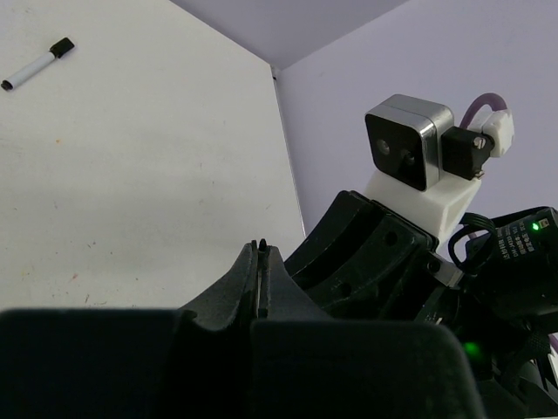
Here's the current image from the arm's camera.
**I'd like to know the distance between the surface at x=285, y=219 and the surface at x=361, y=17. A rough figure will do. Tell me briefly.**
About 47 centimeters, straight-line.

**What distance is there between the surface at x=30, y=38 and the surface at x=226, y=50? A rough figure will do. Tell me briefly.**
Close to 38 centimeters.

**Which is nearer to the camera, would you say: the surface at x=226, y=50 or the surface at x=30, y=38? Tell me briefly.**
That's the surface at x=30, y=38.

**Say which is more distant from the camera: the surface at x=285, y=219 or the surface at x=451, y=271. Tell me briefly.**
The surface at x=285, y=219 lies farther out.

